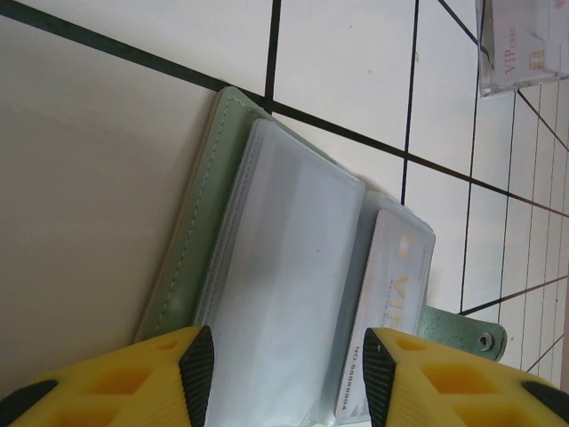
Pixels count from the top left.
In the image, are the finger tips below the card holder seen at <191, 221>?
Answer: yes
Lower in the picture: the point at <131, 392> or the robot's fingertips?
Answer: the point at <131, 392>
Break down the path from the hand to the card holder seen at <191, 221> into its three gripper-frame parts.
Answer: 2.8 cm left / 2.6 cm up / 2.0 cm forward
